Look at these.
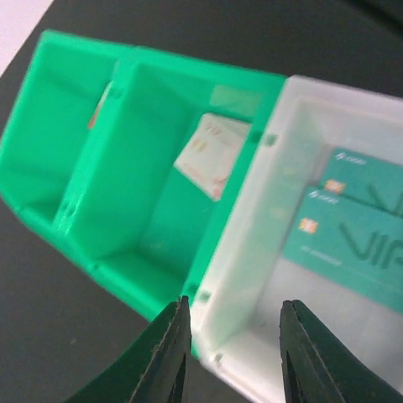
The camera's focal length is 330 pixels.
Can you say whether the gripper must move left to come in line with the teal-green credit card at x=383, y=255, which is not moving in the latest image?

no

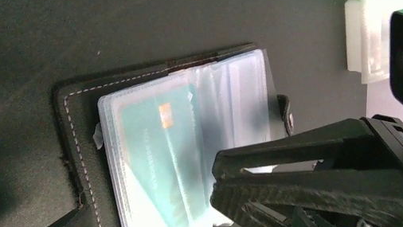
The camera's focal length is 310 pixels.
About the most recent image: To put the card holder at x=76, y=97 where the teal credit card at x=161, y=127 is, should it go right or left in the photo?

right

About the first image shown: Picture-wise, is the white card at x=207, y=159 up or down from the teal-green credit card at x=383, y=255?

up

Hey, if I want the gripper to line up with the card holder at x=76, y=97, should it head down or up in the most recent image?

up

